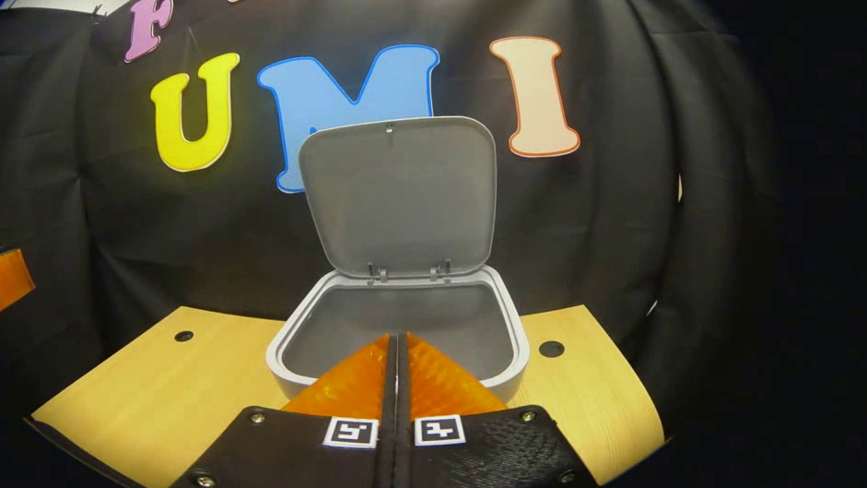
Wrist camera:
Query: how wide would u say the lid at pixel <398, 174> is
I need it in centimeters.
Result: 20.1
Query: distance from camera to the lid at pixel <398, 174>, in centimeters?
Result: 29.8
